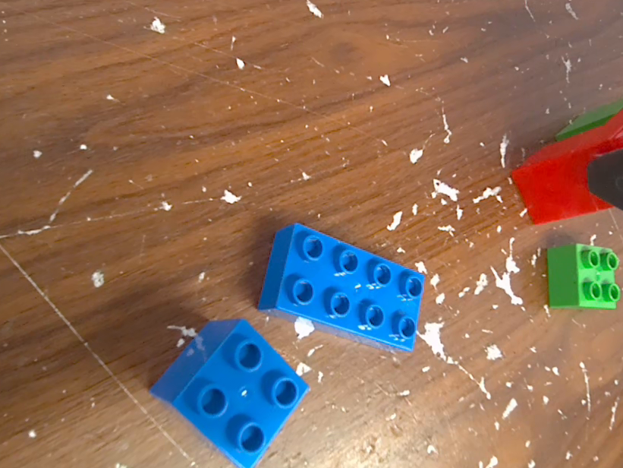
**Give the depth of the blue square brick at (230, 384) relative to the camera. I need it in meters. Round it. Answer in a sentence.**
From where the picture was taken, the blue square brick at (230, 384) is about 0.15 m away.

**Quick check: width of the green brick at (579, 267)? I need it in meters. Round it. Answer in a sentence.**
The true width of the green brick at (579, 267) is 0.04 m.

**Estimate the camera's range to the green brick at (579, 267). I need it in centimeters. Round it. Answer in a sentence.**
Looking through the camera, the green brick at (579, 267) is about 27 cm away.

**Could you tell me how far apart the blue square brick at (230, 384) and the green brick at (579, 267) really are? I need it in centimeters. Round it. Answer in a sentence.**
The straight-line distance between the blue square brick at (230, 384) and the green brick at (579, 267) is 20 cm.

